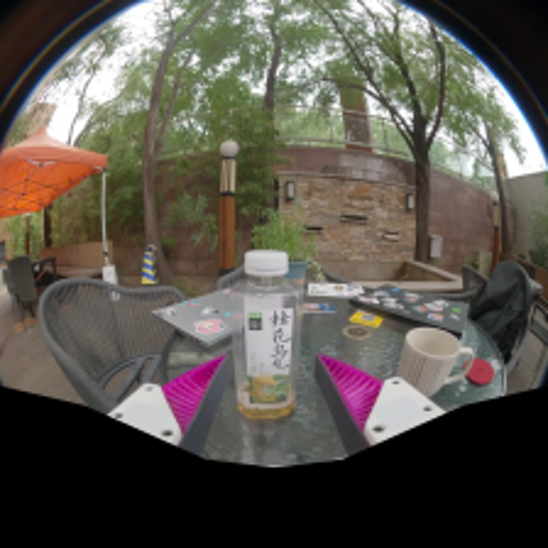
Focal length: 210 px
I'd like to know the width of the bottle.
0.064m
What's the distance from my viewpoint to the bottle?
0.188m
